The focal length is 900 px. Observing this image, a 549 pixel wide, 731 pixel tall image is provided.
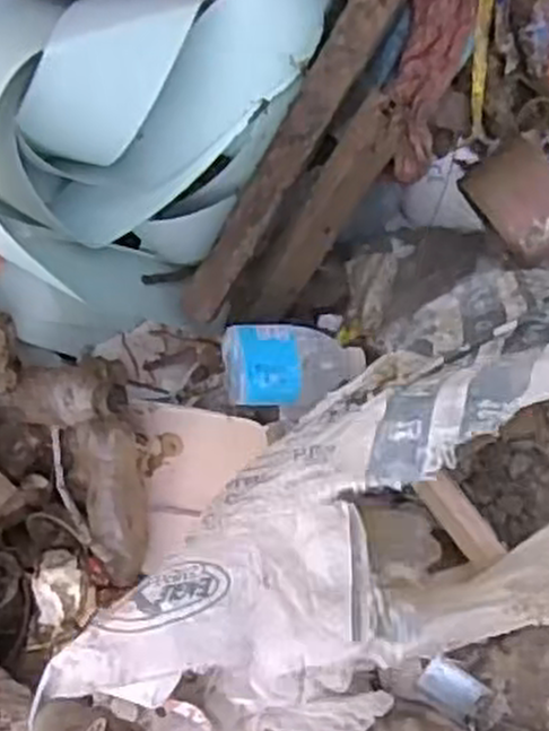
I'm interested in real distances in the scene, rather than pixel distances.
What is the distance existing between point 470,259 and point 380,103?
0.888 ft

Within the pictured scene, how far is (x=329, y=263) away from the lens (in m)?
0.939

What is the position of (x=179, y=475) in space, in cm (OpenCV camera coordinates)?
(-9.5, 10.9, 89.3)

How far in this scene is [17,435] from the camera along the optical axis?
89.8cm

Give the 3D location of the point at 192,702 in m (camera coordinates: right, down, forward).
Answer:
(-0.088, 0.362, 0.958)

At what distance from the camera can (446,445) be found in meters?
0.550

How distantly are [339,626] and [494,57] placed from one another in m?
0.569

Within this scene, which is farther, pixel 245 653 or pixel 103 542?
pixel 103 542

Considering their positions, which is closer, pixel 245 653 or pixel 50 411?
pixel 245 653

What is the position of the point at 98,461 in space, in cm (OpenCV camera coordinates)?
(-16.7, 9.2, 85.4)

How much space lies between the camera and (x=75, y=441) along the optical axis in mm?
894

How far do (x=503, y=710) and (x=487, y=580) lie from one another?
50.4cm

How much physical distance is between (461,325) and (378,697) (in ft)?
1.358

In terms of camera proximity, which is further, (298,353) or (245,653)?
(298,353)

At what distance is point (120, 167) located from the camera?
808 millimetres

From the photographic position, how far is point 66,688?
1.756ft

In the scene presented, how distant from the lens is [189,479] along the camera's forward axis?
0.885m

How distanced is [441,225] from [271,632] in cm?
58.1

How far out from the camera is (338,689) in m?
0.914

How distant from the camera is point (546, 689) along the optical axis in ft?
3.272

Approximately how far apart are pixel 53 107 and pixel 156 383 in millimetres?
329
